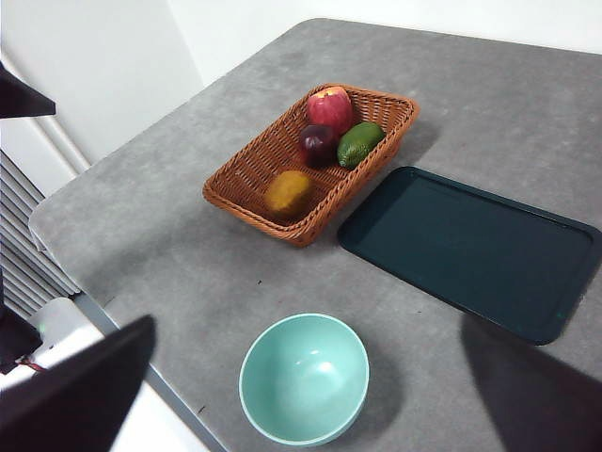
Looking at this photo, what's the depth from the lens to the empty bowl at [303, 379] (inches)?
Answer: 16.6
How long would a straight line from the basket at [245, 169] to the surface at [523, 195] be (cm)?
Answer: 37.2
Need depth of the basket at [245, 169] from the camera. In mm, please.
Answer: 620
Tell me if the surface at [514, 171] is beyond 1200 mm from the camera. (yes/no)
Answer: no
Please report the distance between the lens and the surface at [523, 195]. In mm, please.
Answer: 525
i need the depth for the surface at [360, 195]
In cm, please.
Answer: 59.2
